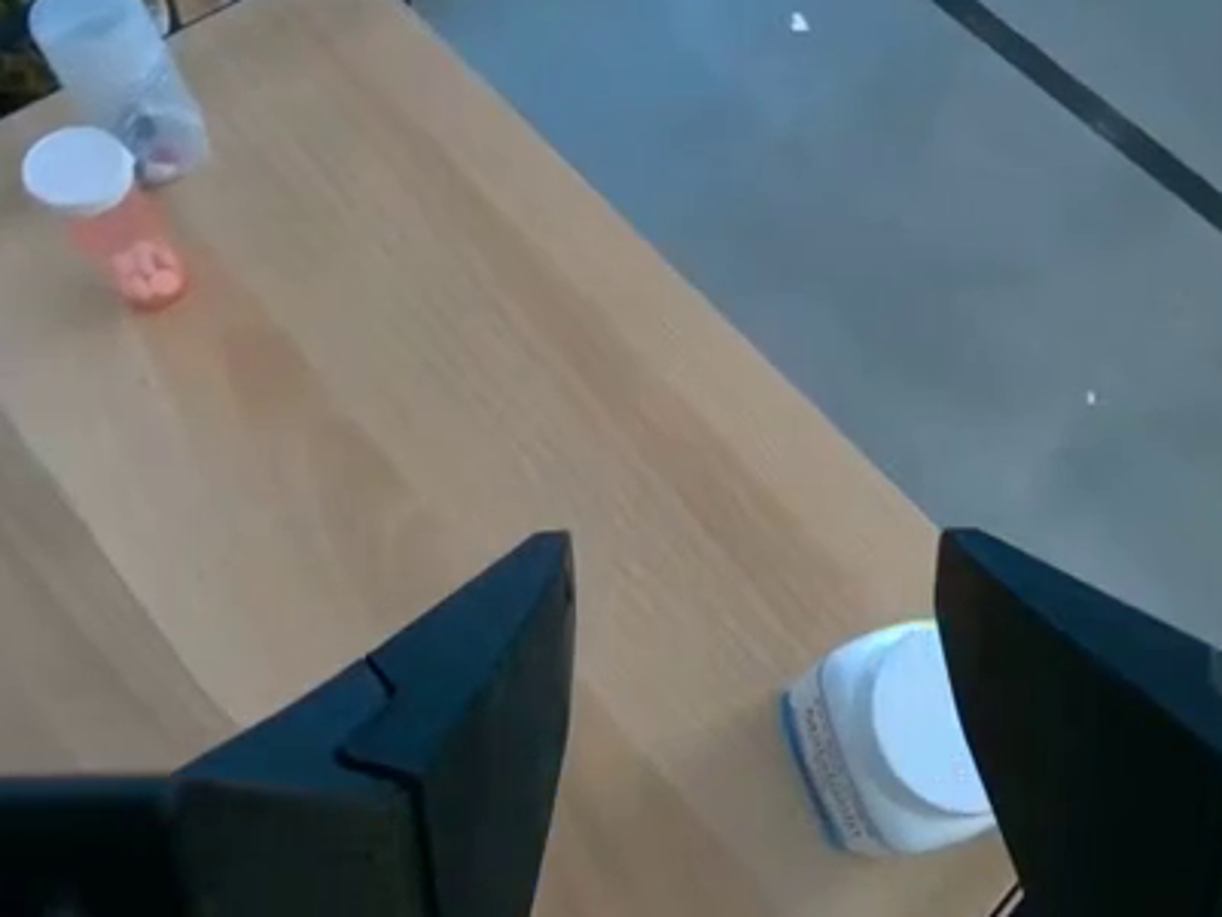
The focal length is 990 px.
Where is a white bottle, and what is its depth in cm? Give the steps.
Location: (92, 28)
Endpoints: (78, 102), (167, 49)
Span in pixels = sqrt((167 - 78)^2 + (102 - 49)^2) = 104 px
Real span: about 3.3 cm
Distance = focal length * real span / span in pixels = 990 * 3.3 / 104 = 31.4 cm
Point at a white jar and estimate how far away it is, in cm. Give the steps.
Location: (879, 744)
Endpoints: (849, 643), (914, 852)
Span in pixels = sqrt((914 - 849)^2 + (852 - 643)^2) = 219 px
Real span: about 4.9 cm
Distance = focal length * real span / span in pixels = 990 * 4.9 / 219 = 22.2 cm
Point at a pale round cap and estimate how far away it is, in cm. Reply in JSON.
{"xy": [80, 166], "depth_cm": 26.6}
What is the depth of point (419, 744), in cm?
6.2
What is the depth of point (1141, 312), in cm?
161.7
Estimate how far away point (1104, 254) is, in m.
1.66
